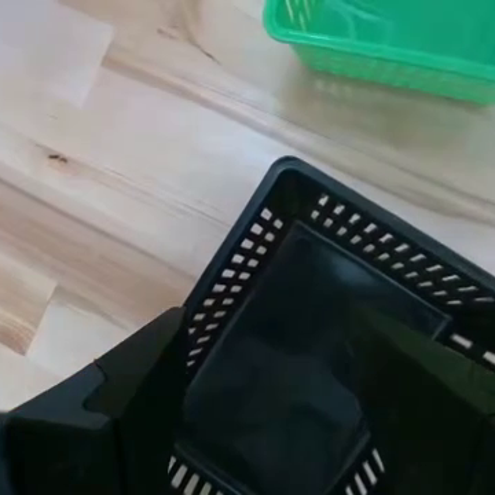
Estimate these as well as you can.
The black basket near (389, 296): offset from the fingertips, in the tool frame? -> 6.3cm to the right, then 3.5cm down, then 8.9cm forward
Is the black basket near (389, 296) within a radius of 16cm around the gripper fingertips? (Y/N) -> Y
